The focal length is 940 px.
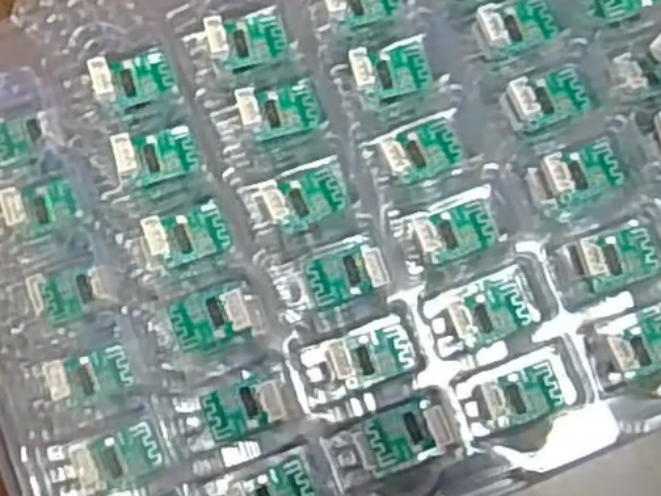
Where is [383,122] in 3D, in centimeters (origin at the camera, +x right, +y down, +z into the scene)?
(1.9, -4.4, 32.9)

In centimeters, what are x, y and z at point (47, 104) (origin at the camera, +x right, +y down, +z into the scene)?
(-9.9, -5.0, 33.5)

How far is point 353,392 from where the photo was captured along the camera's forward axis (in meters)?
0.311

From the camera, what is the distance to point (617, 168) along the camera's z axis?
1.052ft

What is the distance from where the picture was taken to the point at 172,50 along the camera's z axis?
32.9 centimetres

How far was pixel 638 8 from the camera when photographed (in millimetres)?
329

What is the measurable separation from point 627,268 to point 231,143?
0.142 meters

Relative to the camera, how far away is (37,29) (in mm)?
330

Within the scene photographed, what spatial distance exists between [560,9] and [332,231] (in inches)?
4.47

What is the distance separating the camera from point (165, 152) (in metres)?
0.329

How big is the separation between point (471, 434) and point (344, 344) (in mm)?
52

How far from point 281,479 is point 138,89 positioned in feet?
0.472

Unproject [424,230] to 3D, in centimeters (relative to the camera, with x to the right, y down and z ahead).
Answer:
(3.2, -0.6, 31.4)

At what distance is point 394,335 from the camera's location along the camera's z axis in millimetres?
315

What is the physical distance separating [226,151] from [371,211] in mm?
55

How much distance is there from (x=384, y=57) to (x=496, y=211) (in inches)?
2.65

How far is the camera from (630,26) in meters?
0.331

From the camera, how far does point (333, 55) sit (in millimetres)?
334
